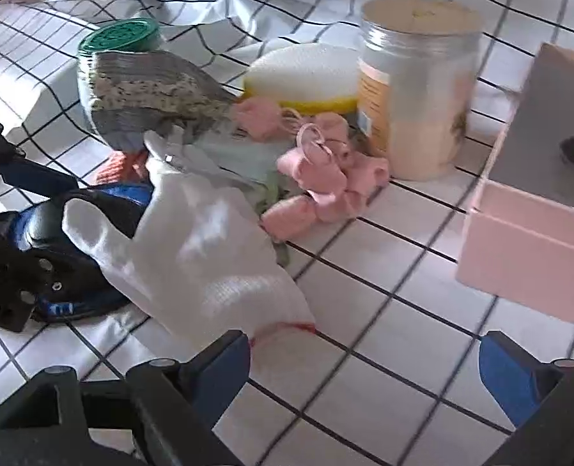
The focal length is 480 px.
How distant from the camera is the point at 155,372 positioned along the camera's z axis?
0.091 meters

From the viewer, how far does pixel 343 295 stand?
9.40 inches

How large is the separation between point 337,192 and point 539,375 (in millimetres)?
184

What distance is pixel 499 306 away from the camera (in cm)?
22.2

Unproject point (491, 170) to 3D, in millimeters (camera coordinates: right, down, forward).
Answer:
(92, -28, 199)

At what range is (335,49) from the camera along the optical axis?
0.371 m

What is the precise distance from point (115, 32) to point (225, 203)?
0.593ft

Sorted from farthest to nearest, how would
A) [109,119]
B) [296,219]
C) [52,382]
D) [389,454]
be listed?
1. [109,119]
2. [296,219]
3. [389,454]
4. [52,382]

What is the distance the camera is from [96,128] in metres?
0.293

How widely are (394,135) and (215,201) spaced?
0.113 m

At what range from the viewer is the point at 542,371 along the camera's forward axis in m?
0.085

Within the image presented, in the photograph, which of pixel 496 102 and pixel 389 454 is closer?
pixel 389 454

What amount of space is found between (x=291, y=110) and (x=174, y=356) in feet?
0.555

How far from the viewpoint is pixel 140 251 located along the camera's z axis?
22.1 cm

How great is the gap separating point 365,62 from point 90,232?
17.8 cm

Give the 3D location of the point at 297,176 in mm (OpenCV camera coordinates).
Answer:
(5, -31, 257)

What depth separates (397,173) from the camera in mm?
292

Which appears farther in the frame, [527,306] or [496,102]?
[496,102]

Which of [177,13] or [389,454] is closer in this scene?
[389,454]

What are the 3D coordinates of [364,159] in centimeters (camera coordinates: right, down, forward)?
(4.5, -4.4, 27.7)

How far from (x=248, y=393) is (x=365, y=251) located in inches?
3.98

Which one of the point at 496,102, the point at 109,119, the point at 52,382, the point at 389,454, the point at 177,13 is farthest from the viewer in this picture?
the point at 177,13

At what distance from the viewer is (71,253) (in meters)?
0.238
